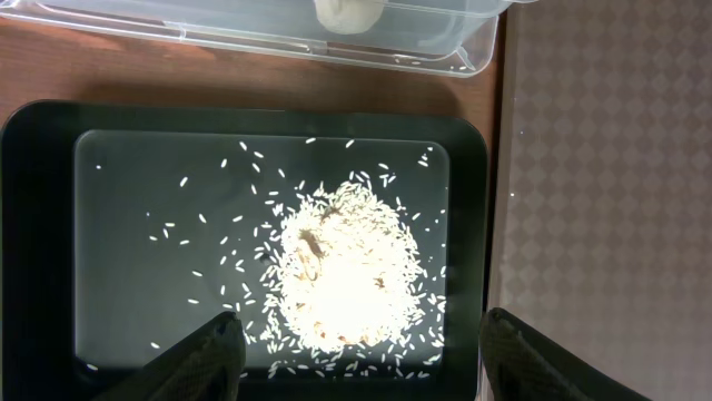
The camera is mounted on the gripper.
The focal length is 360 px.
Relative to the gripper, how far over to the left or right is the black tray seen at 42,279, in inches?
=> Maybe 7.4 in left.
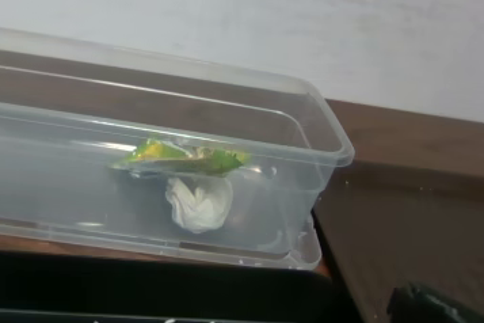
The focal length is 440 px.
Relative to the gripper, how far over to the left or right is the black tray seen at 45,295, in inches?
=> Maybe 3.2 in left.
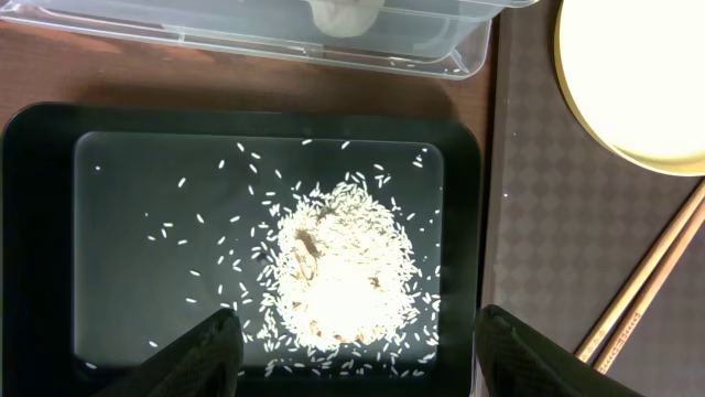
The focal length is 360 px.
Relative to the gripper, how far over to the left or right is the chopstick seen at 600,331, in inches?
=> Maybe 7.1 in right.
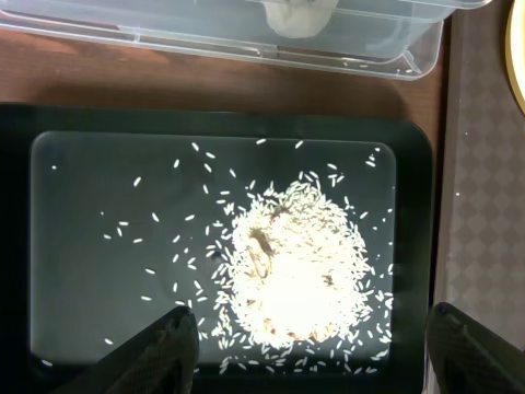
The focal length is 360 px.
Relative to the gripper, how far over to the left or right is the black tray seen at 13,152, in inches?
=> Maybe 7.3 in left.
